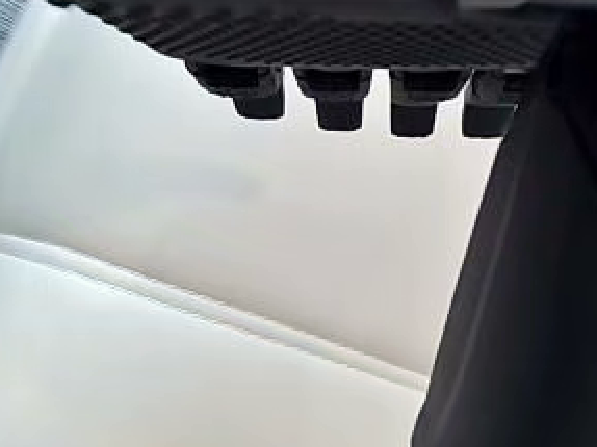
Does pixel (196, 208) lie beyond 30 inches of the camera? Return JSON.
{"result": false}

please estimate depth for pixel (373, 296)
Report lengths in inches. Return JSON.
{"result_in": 12.3}

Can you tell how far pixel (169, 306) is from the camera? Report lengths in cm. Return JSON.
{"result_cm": 35.1}

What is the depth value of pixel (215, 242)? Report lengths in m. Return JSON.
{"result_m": 0.350}

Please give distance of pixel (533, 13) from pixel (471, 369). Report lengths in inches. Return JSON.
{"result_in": 1.3}

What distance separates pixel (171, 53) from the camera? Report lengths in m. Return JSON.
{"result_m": 0.087}

